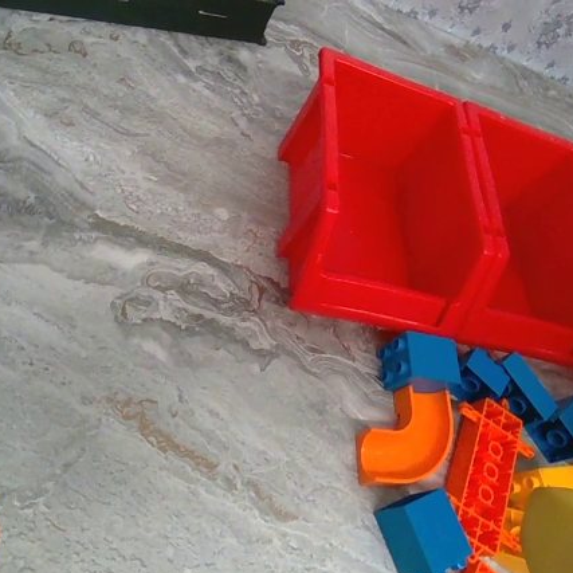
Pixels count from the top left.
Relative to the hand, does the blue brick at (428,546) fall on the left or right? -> Right
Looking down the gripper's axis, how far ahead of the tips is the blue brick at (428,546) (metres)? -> 0.14 metres
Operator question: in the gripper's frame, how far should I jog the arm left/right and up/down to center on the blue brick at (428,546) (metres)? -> 0.09 metres right, then 0.16 metres down
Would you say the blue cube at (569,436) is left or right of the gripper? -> Right
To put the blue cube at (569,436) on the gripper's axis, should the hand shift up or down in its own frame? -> Down
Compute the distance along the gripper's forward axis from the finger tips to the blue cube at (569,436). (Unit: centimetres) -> 23 centimetres
